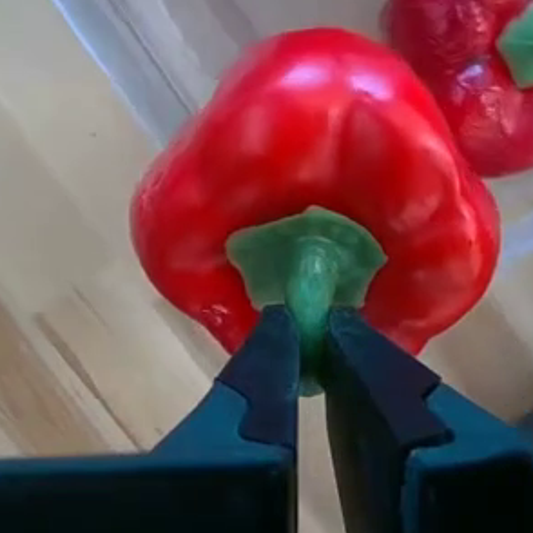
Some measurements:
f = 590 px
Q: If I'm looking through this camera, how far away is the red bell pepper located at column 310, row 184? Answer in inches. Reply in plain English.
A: Measured from the camera, the red bell pepper located at column 310, row 184 is 4.5 in away.
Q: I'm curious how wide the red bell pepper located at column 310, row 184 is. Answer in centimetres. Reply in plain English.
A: A gripper closing on the red bell pepper located at column 310, row 184 needs an opening of about 6.8 cm.
